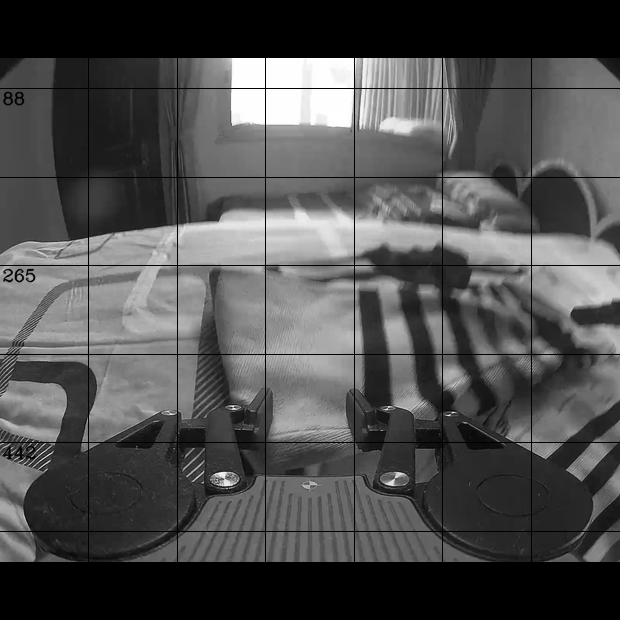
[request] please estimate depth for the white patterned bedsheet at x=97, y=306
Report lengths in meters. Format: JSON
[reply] {"estimate_m": 0.239}
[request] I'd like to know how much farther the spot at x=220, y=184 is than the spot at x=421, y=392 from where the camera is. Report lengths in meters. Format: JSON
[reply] {"estimate_m": 1.422}
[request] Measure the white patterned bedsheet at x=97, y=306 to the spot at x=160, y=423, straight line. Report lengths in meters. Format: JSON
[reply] {"estimate_m": 0.231}
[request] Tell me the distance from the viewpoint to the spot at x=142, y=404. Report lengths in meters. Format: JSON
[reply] {"estimate_m": 0.162}
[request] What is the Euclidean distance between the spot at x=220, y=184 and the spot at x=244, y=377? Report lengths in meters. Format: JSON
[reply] {"estimate_m": 1.770}
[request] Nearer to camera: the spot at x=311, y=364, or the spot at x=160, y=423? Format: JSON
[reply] {"estimate": "spot at x=160, y=423"}
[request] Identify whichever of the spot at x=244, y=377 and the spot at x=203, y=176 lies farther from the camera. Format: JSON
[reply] {"estimate": "spot at x=203, y=176"}
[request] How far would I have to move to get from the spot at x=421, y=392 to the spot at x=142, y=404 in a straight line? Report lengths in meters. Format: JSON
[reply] {"estimate_m": 0.181}
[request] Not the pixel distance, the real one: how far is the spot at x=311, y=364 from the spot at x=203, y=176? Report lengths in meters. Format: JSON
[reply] {"estimate_m": 1.783}
